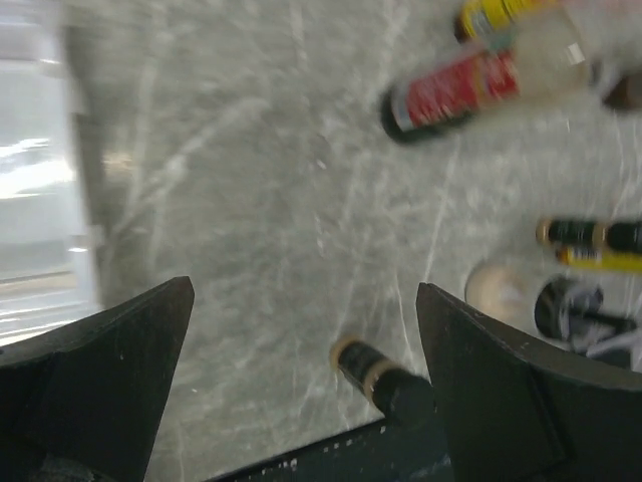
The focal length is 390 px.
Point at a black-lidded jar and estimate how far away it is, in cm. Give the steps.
Pixel: (402, 394)
Opposite edges: (370, 401), (394, 362)
Size in the image = √((394 − 370)² + (401 − 362)²) = 46 px
Physical size ≈ 3.4 cm
Depth = focal length × physical size ÷ size in the image = 390 × 3.4 ÷ 46 = 28.8 cm
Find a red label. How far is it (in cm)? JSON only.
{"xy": [479, 79], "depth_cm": 25.1}
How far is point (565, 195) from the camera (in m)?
0.476
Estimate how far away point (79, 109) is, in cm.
27.2
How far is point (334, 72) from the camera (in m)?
0.345
